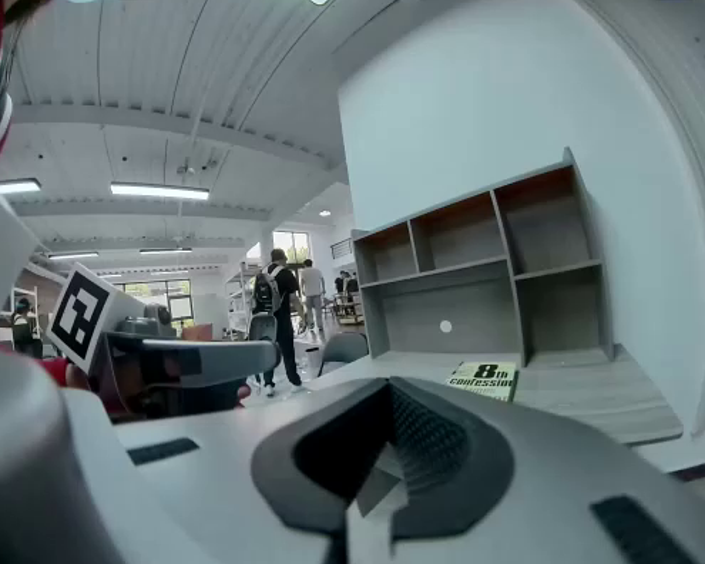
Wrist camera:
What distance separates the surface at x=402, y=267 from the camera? 91.7 cm
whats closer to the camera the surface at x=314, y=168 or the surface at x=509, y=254 the surface at x=509, y=254
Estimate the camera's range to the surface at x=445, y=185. 73.9 cm
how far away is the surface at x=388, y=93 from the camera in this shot 88.4 cm
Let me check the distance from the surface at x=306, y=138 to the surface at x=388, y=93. 166.4 cm
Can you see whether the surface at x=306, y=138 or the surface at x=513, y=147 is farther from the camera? the surface at x=306, y=138
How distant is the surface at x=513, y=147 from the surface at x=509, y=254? 40.9 cm
